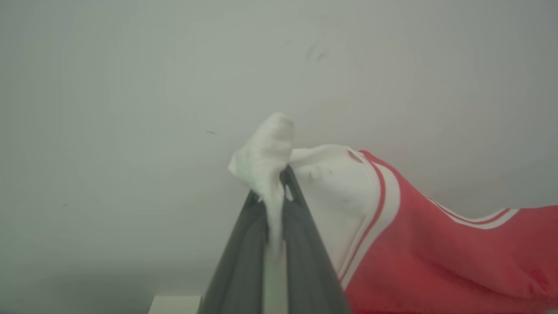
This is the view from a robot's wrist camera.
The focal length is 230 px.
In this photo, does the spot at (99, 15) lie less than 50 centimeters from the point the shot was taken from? Yes
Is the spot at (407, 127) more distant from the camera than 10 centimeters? Yes
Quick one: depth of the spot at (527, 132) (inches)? 10.3 inches.
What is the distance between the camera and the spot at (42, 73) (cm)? It's roughly 25.2 centimeters from the lens.
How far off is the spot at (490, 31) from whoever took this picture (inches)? Estimated at 8.4 inches.
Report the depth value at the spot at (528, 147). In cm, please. The spot at (528, 147) sits about 27.2 centimeters away.
